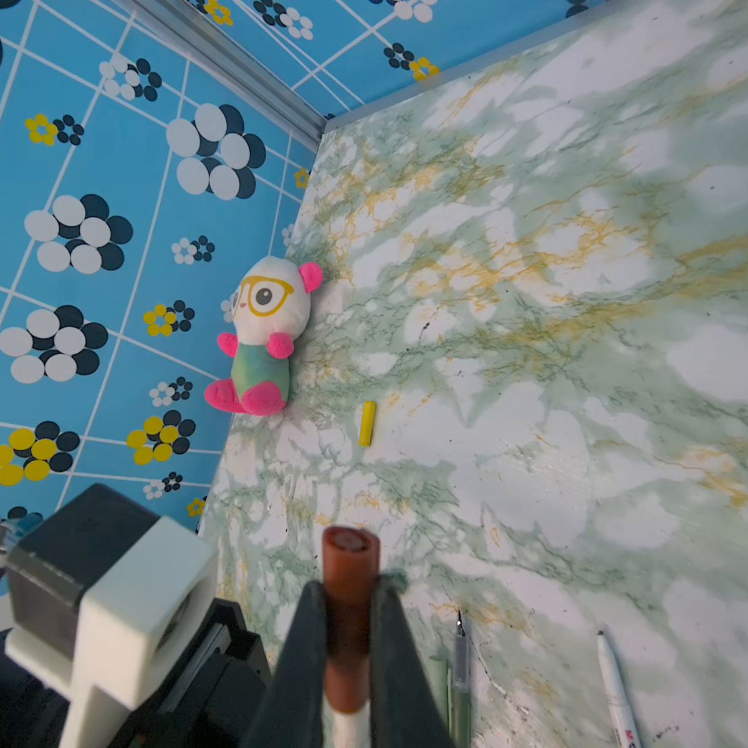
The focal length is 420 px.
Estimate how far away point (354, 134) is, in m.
0.565
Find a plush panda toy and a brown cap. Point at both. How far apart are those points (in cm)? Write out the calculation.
Plush panda toy: pixel (270, 302), depth ~ 49.8 cm
Brown cap: pixel (350, 546), depth ~ 8.9 cm
Offset in the image plane ~ 13.5 cm
Depth offset = 49.8 - 8.9 = 40.9 cm
Distance = sqrt(offset in the image plane**2 + depth offset**2) = sqrt(13.5**2 + 40.9**2) = 43.1 cm
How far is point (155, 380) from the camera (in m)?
0.636
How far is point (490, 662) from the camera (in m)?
0.277
